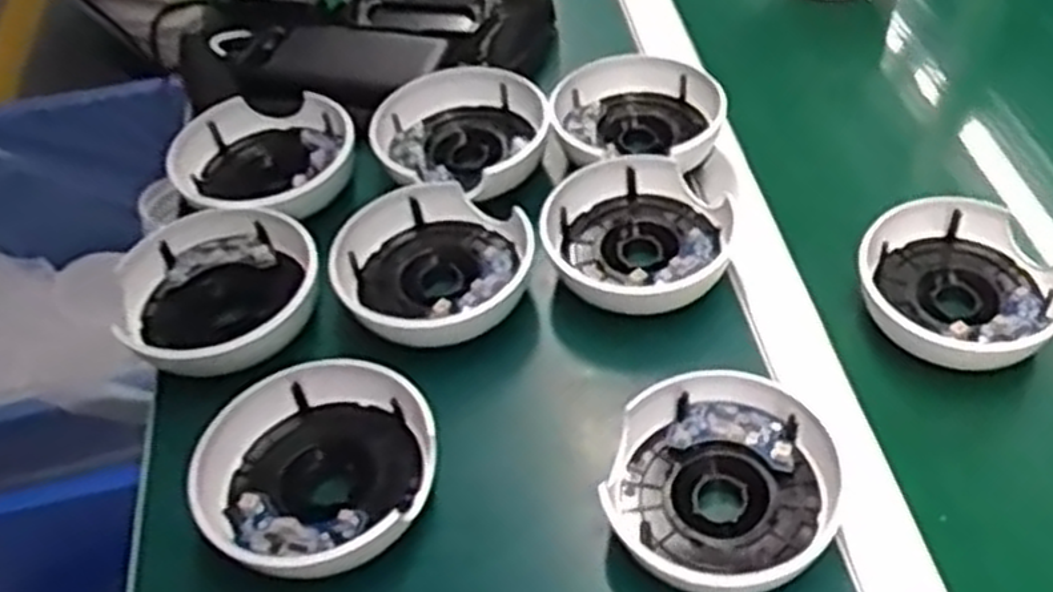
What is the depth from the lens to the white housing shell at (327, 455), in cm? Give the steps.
Edges: (188, 468), (437, 468)
Physical size parallel to the image plane ≈ 12.9 cm
Apparent size = 437 - 188 = 249 px
Focal length ≈ 1000 px
Distance from the camera = focal length · physical size / apparent size = 1000 · 12.9 / 249 = 51.8 cm
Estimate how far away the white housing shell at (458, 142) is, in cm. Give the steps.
Edges: (367, 132), (548, 132)
Physical size parallel to the image plane ≈ 12.7 cm
Apparent size = 548 - 367 = 181 px
Distance from the camera = focal length · physical size / apparent size = 1000 · 12.7 / 181 = 70.2 cm
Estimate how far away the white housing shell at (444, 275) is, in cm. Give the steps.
Edges: (328, 265), (533, 265)
Physical size parallel to the image plane ≈ 12.6 cm
Apparent size = 533 - 328 = 205 px
Distance from the camera = focal length · physical size / apparent size = 1000 · 12.6 / 205 = 61.5 cm
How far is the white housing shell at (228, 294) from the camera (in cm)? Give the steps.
Edges: (120, 290), (318, 290)
Physical size parallel to the image plane ≈ 11.9 cm
Apparent size = 318 - 120 = 198 px
Distance from the camera = focal length · physical size / apparent size = 1000 · 11.9 / 198 = 60.1 cm
